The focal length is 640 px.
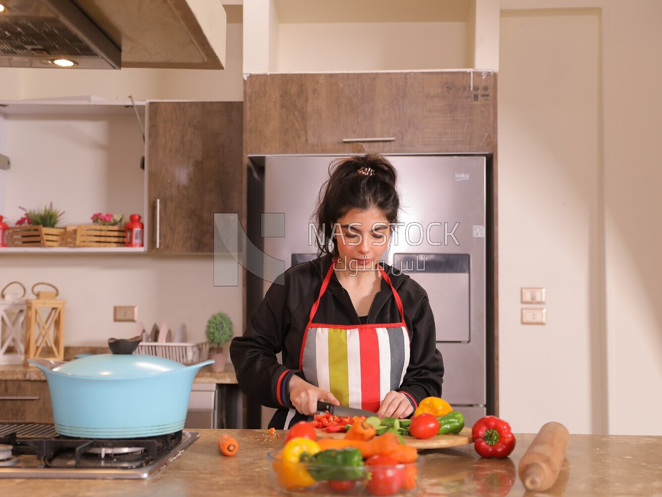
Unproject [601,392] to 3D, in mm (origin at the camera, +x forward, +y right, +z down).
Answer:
(3074, 1293, 688)

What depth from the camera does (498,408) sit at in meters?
2.61

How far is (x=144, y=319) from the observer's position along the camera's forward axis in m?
3.23

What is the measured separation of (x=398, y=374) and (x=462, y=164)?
1191 millimetres

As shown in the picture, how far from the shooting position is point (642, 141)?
3.08 metres

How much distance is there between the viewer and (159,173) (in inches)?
115

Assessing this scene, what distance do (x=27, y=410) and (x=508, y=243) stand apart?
7.48 feet

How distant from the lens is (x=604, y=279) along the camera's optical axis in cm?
308

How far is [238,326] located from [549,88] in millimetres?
1935

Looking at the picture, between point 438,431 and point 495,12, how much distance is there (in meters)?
2.07

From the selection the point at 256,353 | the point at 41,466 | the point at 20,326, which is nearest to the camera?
the point at 41,466

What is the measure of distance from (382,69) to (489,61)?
0.66 meters

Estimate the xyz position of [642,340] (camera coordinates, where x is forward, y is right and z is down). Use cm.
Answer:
(305, 148, 44)

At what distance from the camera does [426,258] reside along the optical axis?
2540 millimetres

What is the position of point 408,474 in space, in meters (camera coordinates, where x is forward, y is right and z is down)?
(0.89, 0.11, 0.31)

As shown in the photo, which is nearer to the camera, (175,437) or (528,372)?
(175,437)

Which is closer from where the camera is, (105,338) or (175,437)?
(175,437)

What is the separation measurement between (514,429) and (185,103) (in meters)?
2.13

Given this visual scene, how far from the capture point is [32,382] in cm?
269

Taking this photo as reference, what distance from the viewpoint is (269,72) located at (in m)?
2.67

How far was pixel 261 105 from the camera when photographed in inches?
104

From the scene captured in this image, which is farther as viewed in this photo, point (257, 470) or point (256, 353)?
point (256, 353)

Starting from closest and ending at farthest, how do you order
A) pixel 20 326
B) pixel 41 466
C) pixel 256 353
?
pixel 41 466
pixel 256 353
pixel 20 326
